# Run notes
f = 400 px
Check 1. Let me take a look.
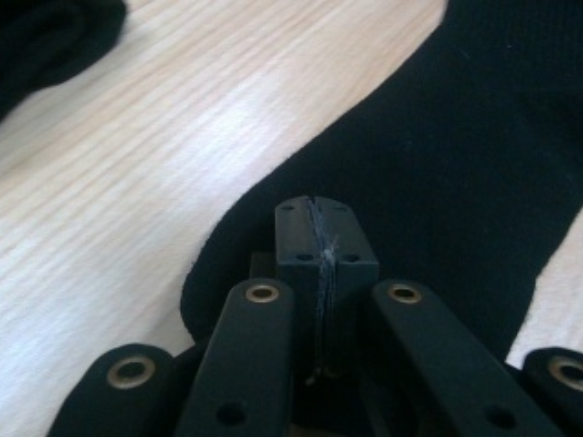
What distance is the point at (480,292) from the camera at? 100 mm.
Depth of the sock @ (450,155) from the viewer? Maybe 126 mm.
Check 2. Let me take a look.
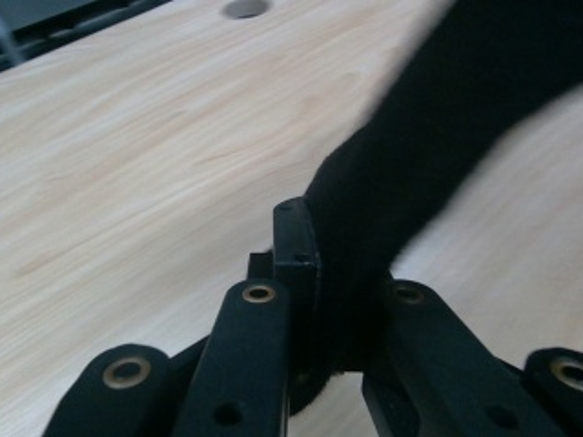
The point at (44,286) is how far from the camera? Looks like 198 mm.
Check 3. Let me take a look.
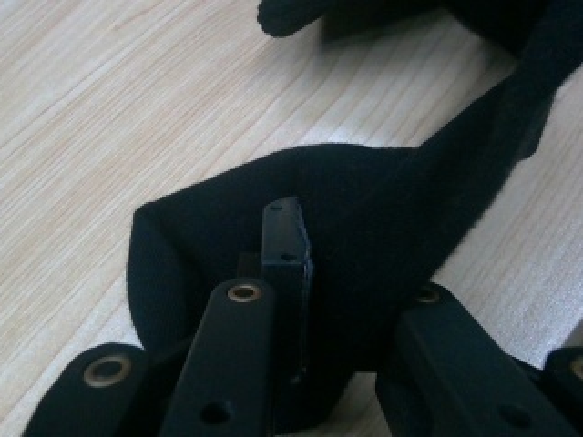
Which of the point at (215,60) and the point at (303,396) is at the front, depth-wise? That would be the point at (303,396).
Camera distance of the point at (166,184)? It's roughly 137 mm from the lens.
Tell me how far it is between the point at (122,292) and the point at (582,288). I get 126 mm.
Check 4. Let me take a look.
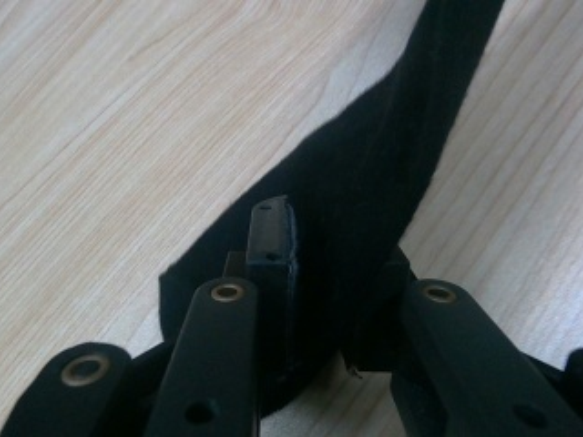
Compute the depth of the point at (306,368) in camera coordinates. 90 mm.
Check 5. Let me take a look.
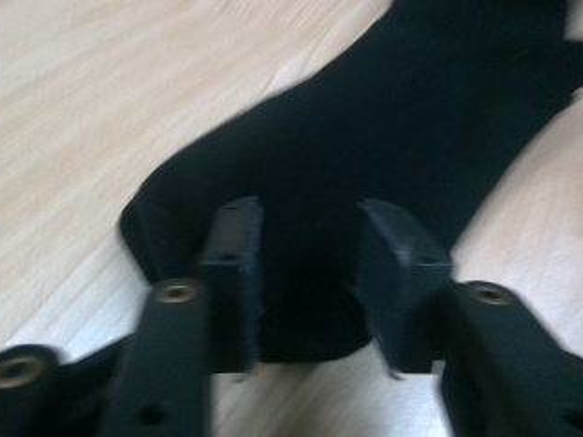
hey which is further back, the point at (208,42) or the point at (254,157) The point at (208,42), I'd say.
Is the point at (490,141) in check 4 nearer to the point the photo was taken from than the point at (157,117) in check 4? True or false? True.
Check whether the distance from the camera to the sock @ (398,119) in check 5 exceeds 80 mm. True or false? True.
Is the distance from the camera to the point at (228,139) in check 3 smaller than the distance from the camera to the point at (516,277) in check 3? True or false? False.
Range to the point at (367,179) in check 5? I'd estimate 136 mm.
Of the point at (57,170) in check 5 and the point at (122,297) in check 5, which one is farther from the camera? The point at (57,170) in check 5 is more distant.
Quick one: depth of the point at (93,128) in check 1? Estimated at 124 mm.
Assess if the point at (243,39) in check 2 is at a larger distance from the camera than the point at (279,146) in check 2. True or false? True.
